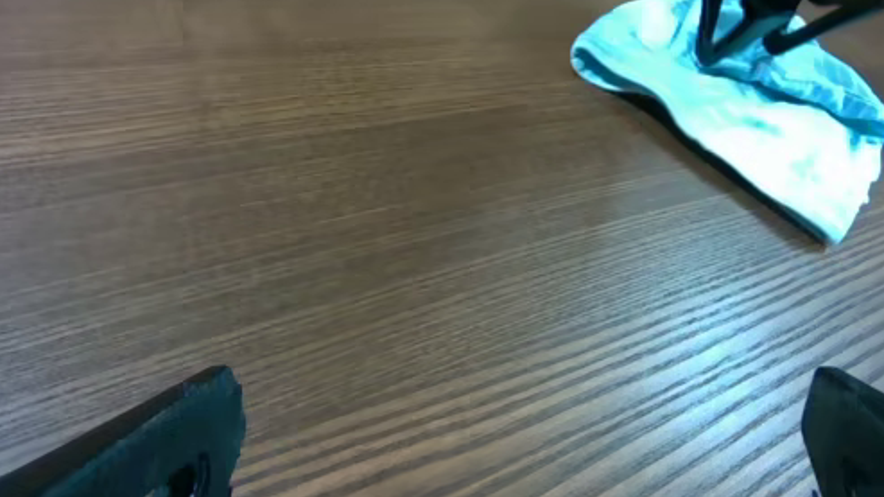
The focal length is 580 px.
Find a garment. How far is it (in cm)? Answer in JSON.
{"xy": [784, 113], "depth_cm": 36.7}
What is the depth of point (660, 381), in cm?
22.9
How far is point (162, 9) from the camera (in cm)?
26.8
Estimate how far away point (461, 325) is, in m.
0.22
